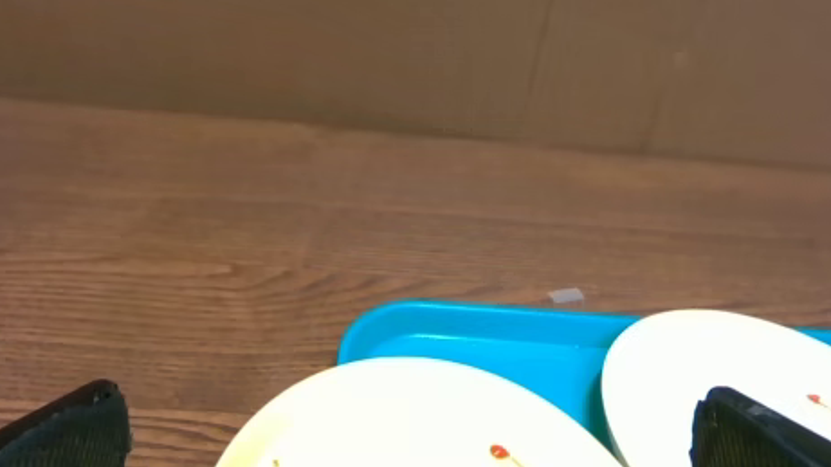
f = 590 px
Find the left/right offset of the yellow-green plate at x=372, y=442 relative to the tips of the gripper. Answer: 18 mm to the left
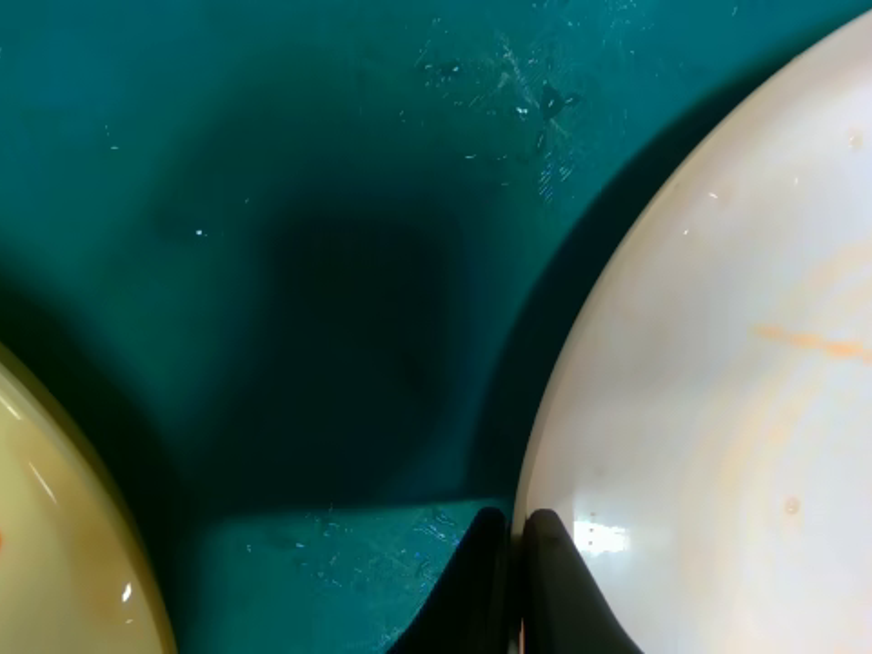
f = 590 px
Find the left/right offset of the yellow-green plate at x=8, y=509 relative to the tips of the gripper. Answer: 76 mm to the left
